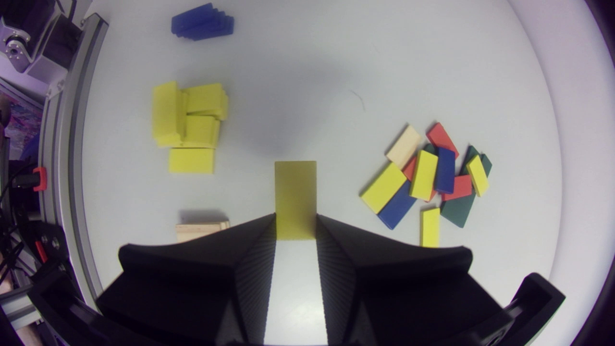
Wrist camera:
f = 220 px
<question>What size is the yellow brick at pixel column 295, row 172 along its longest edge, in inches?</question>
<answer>1.8 inches</answer>
